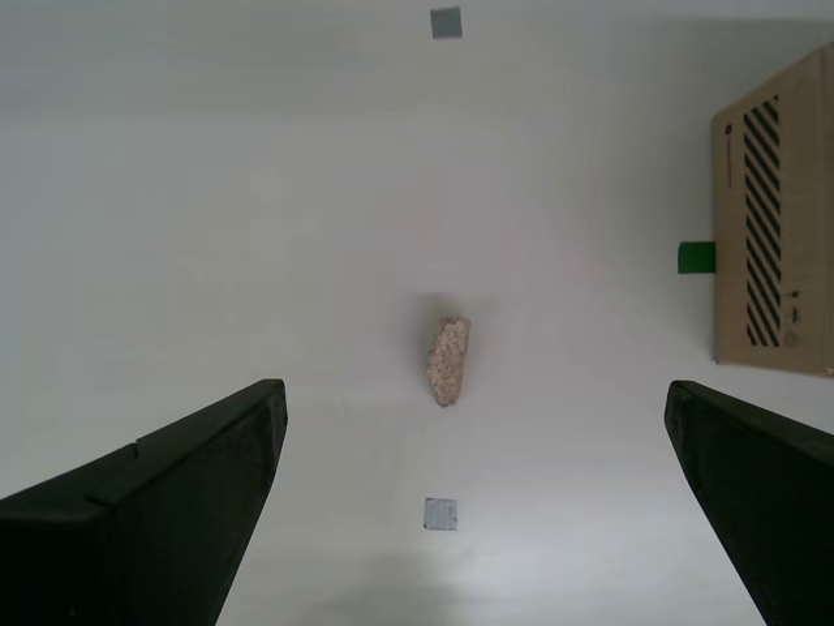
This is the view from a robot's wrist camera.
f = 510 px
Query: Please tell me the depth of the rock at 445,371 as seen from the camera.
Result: about 37 centimeters
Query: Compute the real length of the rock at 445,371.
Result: about 6 centimeters
